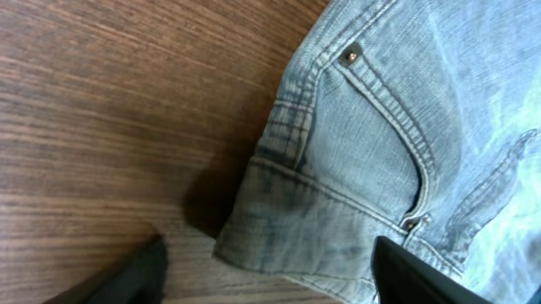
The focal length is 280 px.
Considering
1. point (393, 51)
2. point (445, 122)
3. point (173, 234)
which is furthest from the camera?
point (445, 122)

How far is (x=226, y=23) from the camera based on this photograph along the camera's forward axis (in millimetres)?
94

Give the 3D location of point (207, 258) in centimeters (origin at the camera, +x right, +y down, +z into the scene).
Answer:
(-2.6, 4.4, 11.3)

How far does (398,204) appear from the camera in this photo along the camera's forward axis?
0.518ft

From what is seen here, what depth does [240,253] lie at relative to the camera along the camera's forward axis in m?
0.113

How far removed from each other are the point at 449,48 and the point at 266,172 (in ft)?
0.391

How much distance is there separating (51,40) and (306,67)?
8.0 centimetres

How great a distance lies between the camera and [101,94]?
8.0 cm

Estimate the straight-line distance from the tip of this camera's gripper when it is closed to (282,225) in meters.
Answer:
0.024

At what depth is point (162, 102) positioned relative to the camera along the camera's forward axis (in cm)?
8.9

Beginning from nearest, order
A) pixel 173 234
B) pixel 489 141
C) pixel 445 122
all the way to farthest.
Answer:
pixel 173 234 → pixel 445 122 → pixel 489 141

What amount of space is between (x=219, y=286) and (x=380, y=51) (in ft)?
0.410

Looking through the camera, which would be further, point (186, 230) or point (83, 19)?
point (186, 230)

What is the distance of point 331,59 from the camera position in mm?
110

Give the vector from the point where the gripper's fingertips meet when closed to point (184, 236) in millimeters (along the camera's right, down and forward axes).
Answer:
(-32, -2, 9)

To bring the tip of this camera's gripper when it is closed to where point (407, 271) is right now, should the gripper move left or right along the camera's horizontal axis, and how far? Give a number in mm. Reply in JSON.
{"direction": "right", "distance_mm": 37}

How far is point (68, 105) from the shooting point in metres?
0.076

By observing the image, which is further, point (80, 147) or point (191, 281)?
point (191, 281)

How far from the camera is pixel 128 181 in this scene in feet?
0.294

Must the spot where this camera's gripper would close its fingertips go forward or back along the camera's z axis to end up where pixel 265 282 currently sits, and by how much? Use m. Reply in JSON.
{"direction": "forward", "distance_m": 0.038}

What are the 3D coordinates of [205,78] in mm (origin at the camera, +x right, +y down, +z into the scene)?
(-23, -25, 95)

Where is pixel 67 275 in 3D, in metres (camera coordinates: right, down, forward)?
(-0.065, 0.039, 0.087)

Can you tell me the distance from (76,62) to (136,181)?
39 mm

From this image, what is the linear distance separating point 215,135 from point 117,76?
0.036m

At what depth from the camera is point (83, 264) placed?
3.46 inches

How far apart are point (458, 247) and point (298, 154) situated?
18.2 centimetres

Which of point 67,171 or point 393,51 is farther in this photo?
point 393,51
